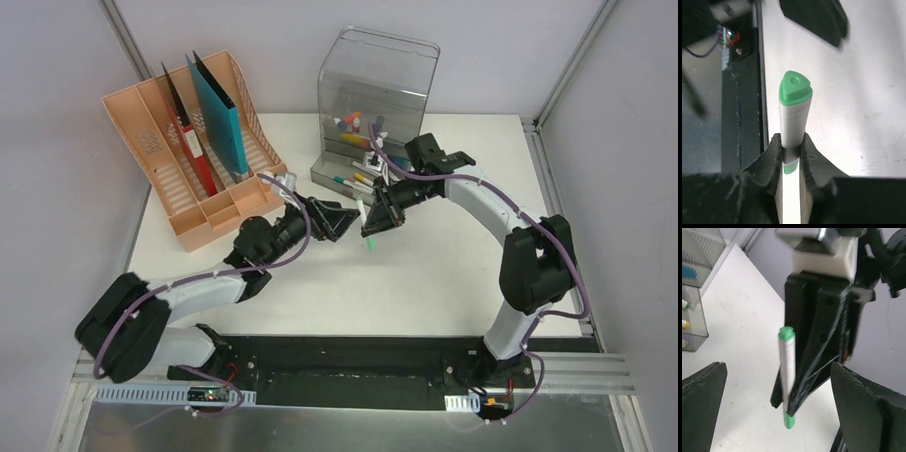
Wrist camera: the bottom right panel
Relative to the jaws, the side-to-side position of the marker seen at <787, 368> is 8 mm to the right.
The forward distance from the fingertips along the gripper's pointing direction to the marker seen at <787, 368> is 15 mm.
